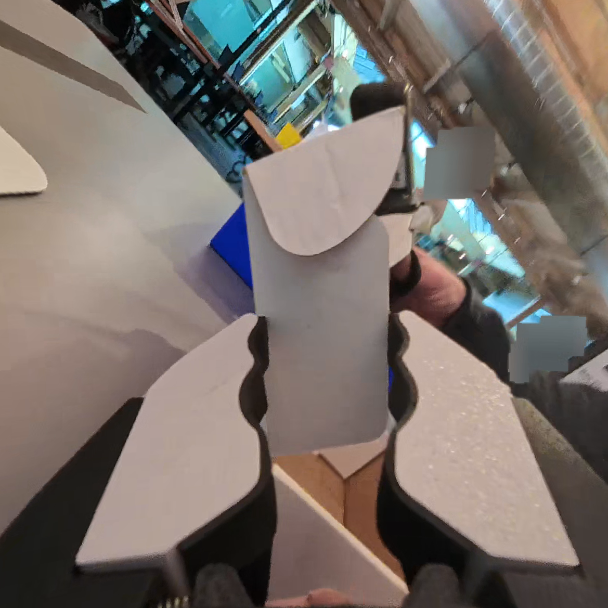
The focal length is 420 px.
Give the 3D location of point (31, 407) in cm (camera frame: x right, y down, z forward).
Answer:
(-10.4, 4.1, 16.4)

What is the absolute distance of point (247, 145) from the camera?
3.191 metres

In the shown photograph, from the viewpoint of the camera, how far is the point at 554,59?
3.407 meters

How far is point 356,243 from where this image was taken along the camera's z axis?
0.125 m

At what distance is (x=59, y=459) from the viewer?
15.7cm

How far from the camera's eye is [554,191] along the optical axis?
4.307 metres

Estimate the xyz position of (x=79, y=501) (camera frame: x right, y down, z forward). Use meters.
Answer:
(-0.037, 0.033, 0.068)

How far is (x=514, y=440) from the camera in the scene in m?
0.076

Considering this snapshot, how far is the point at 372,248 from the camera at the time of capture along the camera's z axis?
12.5 centimetres

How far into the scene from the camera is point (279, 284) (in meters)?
0.128

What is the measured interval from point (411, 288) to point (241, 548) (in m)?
0.302

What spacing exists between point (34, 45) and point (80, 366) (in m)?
0.425

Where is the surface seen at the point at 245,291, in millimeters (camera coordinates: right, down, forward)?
(-60, -11, 459)

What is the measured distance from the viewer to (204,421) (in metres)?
0.084
